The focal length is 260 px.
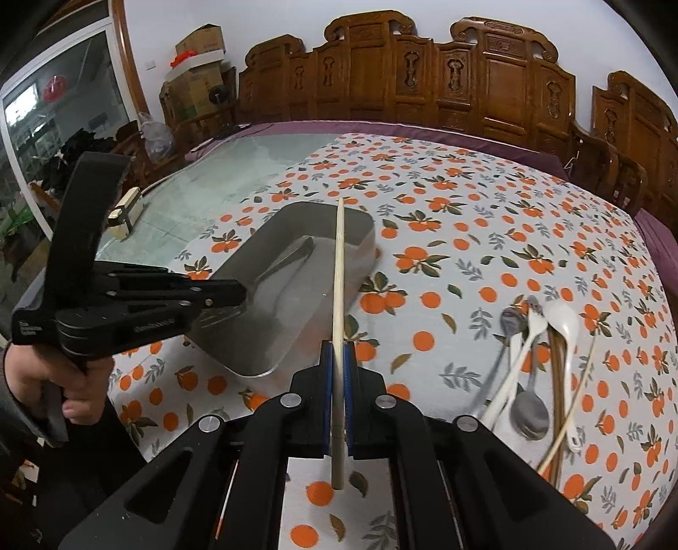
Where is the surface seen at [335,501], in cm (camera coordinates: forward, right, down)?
(14.3, -0.2, 15.9)

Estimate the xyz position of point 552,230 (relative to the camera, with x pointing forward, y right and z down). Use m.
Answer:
(0.302, 0.340, -0.087)

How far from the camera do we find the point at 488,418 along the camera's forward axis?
16.5 cm

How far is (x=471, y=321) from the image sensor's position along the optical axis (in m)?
0.231

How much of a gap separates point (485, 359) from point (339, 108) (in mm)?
1472

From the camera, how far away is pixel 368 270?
0.925 ft

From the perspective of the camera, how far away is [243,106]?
1526mm

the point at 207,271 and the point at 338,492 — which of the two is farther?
the point at 207,271

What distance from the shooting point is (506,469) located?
45 millimetres

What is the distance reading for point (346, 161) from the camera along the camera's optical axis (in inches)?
20.30

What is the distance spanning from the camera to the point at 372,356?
22.3 centimetres

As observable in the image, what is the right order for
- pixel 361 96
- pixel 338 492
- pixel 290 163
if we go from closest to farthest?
pixel 338 492, pixel 290 163, pixel 361 96

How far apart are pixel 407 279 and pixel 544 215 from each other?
0.989 ft

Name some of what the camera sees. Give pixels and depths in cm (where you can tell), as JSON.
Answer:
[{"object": "white spoon", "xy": [562, 322]}, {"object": "metal spoon", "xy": [528, 408], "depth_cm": 15.3}, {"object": "pale wooden chopstick", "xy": [338, 271], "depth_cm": 16.4}, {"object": "white plastic fork", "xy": [519, 364], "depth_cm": 18.0}]

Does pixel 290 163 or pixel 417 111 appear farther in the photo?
pixel 417 111

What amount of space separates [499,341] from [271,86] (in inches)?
73.94

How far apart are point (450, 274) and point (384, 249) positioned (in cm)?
8.6

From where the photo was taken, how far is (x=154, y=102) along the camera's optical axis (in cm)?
129.8
